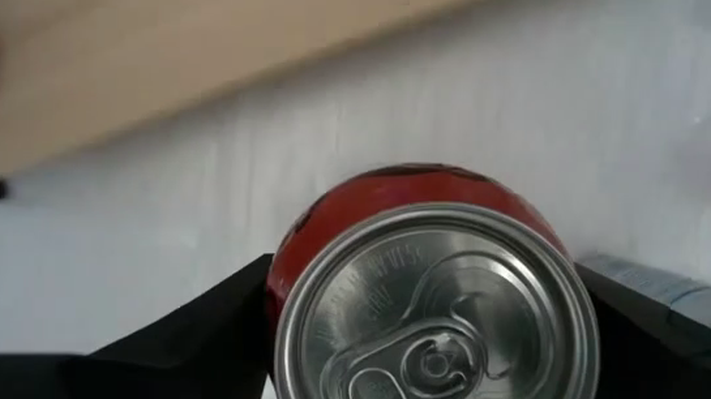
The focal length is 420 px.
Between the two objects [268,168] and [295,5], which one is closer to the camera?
[295,5]

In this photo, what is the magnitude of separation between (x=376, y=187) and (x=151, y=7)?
0.543 feet

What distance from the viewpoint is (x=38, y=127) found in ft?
0.619

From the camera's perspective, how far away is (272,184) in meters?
0.239

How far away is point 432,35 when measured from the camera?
0.778 ft

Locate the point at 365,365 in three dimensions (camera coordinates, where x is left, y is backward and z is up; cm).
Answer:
(-0.2, -7.5, -3.0)

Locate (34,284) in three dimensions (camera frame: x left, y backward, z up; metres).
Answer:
(0.185, -0.239, -0.049)

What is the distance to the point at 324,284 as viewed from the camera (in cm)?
7.4

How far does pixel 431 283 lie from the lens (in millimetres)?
75

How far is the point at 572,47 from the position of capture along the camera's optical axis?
0.240 meters

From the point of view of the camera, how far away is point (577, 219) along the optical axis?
0.245 m

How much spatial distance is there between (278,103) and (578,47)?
173 mm

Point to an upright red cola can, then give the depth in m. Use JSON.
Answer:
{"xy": [432, 305], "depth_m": 0.075}

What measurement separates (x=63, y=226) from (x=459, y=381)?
24.8cm

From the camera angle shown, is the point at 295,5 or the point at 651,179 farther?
the point at 651,179

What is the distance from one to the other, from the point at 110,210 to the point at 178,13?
119 millimetres

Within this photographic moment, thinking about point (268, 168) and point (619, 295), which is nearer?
point (619, 295)

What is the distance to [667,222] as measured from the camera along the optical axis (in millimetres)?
246
